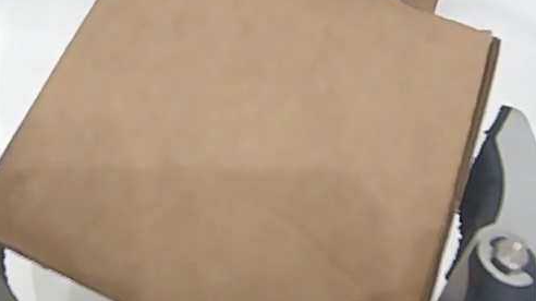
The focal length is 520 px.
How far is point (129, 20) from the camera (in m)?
0.107
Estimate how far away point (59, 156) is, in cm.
9.4
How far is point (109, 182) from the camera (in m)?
0.093
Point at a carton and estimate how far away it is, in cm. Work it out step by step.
Position in the image: (238, 165)
Edge pixels: (49, 76), (448, 232)
Apparent size = √((448 - 49)² + (232 - 76)²) = 428 px
Real size ≈ 8.0 cm
Depth = focal length · real size / apparent size = 520 · 8.0 / 428 = 9.7 cm
